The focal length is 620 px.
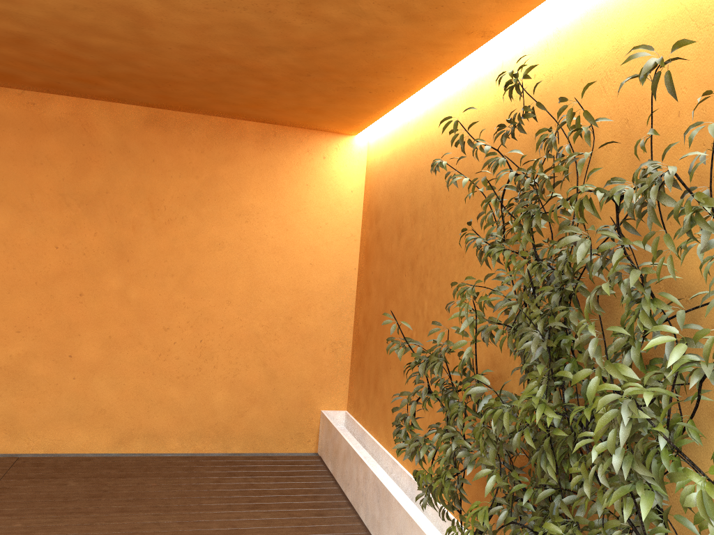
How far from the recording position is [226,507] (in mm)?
4330

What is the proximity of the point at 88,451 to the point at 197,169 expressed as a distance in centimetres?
260

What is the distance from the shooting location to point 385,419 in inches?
188

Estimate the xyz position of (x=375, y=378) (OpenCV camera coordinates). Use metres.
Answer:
(0.15, 0.91, 5.08)

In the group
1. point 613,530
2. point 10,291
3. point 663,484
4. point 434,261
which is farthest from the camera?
point 10,291

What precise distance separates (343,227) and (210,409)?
6.71 ft

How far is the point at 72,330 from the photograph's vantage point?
17.1 feet

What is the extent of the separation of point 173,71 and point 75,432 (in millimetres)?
3134

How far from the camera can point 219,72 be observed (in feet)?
13.6

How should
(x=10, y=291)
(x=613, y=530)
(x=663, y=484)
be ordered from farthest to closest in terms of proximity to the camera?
1. (x=10, y=291)
2. (x=613, y=530)
3. (x=663, y=484)

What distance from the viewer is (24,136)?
509cm

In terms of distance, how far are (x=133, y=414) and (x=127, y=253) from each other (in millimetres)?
1395

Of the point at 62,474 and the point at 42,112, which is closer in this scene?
the point at 62,474

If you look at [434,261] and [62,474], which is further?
[62,474]

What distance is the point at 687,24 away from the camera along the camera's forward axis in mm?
2076

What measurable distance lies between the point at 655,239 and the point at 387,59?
7.59ft

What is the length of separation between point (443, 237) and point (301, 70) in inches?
55.4

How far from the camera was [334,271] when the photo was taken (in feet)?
19.0

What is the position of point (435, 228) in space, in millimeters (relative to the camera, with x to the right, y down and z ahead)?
(518, -255, 4080)

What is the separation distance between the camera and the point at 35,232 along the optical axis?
16.8 ft

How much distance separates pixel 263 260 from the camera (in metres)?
5.62

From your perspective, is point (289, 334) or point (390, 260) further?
point (289, 334)

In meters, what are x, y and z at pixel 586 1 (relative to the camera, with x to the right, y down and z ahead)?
(0.98, -1.14, 2.65)
